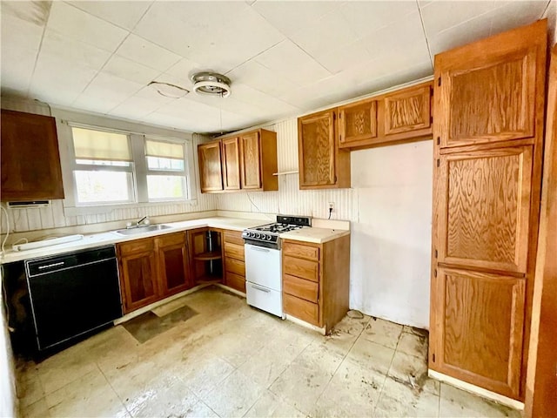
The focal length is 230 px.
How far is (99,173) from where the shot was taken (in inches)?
117

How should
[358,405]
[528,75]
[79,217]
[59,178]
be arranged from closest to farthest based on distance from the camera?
[528,75]
[358,405]
[59,178]
[79,217]

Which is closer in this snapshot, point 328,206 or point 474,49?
point 474,49

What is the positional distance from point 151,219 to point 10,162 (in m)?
1.58

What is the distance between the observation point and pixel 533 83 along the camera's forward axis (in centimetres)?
130

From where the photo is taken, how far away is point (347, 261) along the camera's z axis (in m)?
2.71

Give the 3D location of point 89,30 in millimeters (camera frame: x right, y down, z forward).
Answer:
(-1142, -1079, 1357)

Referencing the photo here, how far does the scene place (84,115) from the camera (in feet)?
9.04

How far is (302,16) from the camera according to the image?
4.26 ft

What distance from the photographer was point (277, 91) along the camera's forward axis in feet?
7.51

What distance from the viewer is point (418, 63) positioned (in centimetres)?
184

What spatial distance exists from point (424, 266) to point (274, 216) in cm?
200

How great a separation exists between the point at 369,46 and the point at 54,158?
3092mm

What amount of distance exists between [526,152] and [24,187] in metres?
4.00

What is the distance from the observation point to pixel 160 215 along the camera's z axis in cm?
355

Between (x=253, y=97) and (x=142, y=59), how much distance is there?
106 cm

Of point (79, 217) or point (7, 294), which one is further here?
point (79, 217)

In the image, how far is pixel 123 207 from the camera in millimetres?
3148

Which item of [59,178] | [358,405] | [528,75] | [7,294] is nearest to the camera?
[528,75]

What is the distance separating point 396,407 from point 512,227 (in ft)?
4.65

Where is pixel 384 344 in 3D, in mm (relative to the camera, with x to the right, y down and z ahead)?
(1025, 1312, 2182)

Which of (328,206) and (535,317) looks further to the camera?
(328,206)

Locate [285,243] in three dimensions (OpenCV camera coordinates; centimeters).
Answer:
(8, 39, 252)
